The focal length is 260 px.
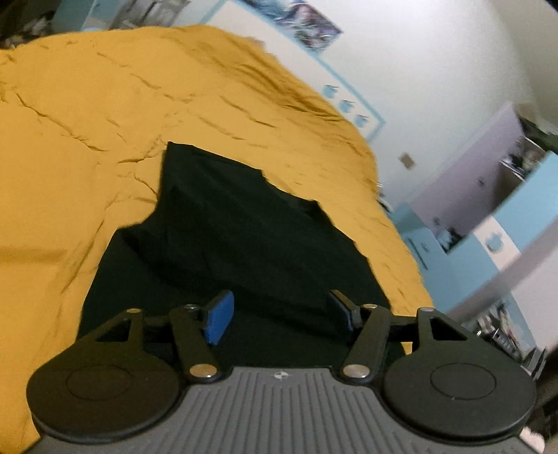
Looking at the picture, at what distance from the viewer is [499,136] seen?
1538 millimetres

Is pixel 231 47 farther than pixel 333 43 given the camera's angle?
No

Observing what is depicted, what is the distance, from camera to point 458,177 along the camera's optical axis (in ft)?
5.931

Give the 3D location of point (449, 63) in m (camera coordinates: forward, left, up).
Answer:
(1.572, -1.403, 1.463)

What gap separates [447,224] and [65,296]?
2.556m

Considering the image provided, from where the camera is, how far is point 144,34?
72.0cm

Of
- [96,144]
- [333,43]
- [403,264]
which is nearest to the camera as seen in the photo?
[96,144]

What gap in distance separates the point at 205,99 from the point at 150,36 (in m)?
0.473

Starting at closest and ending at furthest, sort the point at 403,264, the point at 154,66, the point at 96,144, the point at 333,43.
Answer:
the point at 96,144 < the point at 154,66 < the point at 403,264 < the point at 333,43

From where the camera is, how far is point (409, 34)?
1.486 metres

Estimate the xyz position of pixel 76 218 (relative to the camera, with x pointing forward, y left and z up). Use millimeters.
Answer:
(230, 238, 17)

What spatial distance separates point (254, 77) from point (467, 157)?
171.3cm

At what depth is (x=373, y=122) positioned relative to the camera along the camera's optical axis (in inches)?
77.85

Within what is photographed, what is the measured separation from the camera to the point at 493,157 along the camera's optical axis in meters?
1.661

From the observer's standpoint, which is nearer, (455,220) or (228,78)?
(228,78)

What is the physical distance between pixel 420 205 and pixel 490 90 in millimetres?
1421

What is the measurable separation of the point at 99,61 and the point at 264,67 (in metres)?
1.172

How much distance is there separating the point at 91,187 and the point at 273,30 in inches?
74.23

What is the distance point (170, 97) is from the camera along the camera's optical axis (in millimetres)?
602

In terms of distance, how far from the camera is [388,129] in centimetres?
201.9

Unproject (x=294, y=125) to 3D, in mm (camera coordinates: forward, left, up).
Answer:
(1441, -52, 627)

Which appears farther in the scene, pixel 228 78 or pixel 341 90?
pixel 341 90

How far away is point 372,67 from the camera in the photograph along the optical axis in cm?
170.7
